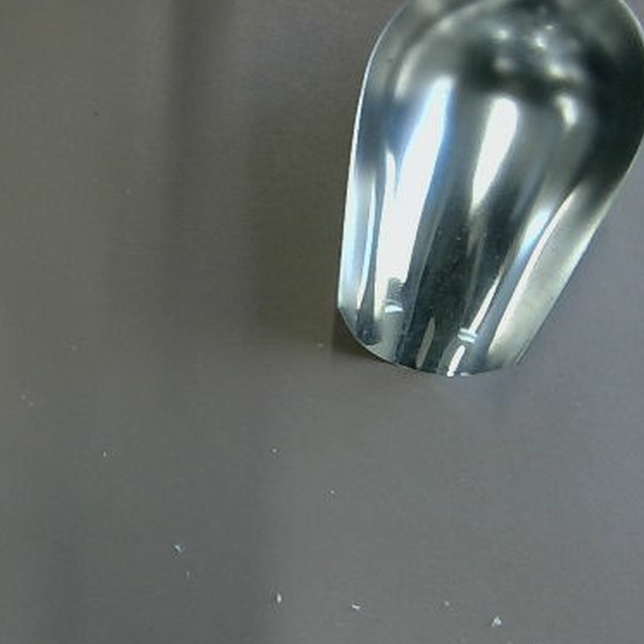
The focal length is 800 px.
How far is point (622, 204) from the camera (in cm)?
30.7
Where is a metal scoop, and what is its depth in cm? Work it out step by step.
Pixel: (510, 83)
Opposite edges: (359, 103), (632, 158)
Size in pixels = √((632 − 359)² + (158 − 103)²) = 278 px
Physical size ≈ 9.6 cm
Depth = focal length × physical size / size in pixels = 800 × 9.6 / 278 = 27.6 cm
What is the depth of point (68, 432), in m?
0.320
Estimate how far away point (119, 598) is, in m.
0.313
